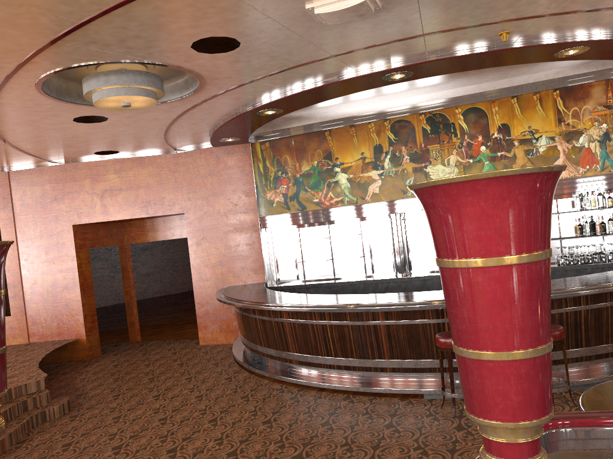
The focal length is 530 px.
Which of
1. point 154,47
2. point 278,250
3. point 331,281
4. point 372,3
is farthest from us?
point 278,250

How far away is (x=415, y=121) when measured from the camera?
8.47 m

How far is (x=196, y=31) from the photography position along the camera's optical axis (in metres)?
4.26

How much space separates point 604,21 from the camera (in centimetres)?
515

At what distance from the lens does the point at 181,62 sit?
4.96m

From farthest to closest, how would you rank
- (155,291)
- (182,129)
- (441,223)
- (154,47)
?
1. (155,291)
2. (182,129)
3. (154,47)
4. (441,223)

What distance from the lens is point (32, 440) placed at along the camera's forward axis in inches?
224

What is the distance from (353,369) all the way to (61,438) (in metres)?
3.23

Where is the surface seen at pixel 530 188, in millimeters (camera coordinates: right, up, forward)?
(509, 110, 1206)

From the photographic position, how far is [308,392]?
6.24 metres

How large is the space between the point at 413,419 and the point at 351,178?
4696mm

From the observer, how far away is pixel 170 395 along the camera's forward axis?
22.2 feet

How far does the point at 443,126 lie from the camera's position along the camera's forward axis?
832 cm

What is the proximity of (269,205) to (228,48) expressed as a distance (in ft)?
13.7

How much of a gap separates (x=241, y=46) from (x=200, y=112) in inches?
96.2

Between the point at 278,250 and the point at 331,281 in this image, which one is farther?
the point at 278,250

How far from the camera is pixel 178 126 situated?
7.70 metres

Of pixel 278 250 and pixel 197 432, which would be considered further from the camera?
pixel 278 250

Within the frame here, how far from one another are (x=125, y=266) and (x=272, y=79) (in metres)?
6.34

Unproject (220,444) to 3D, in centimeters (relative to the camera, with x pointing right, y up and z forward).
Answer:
(-81, -196, 500)

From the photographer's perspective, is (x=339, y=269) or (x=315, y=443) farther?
(x=339, y=269)

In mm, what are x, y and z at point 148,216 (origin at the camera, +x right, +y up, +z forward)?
(-2886, 380, 9674)

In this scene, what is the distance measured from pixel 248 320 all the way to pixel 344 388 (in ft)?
6.80
